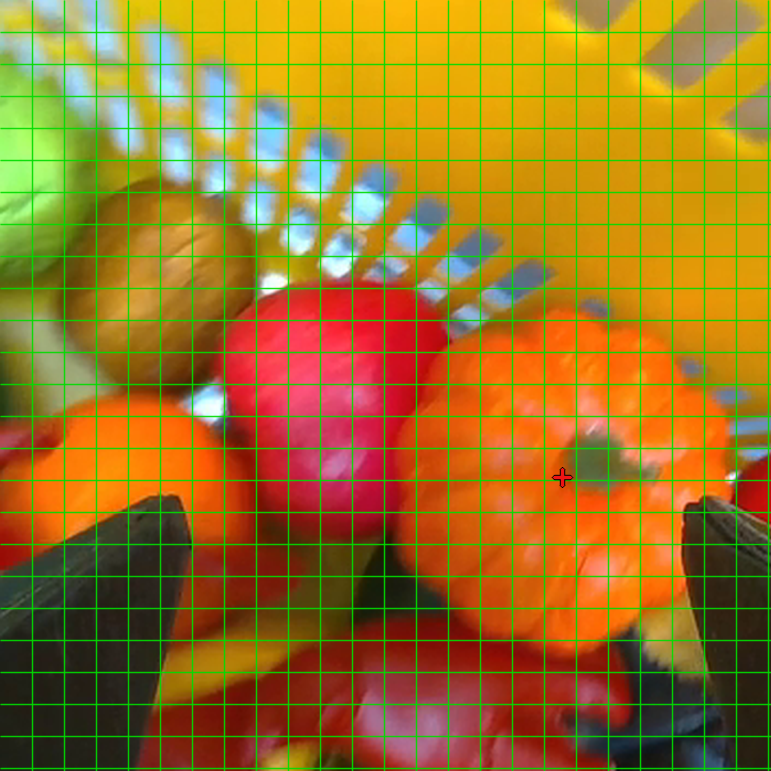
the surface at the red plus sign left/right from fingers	right: 0.028 m
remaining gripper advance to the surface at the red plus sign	0.026 m
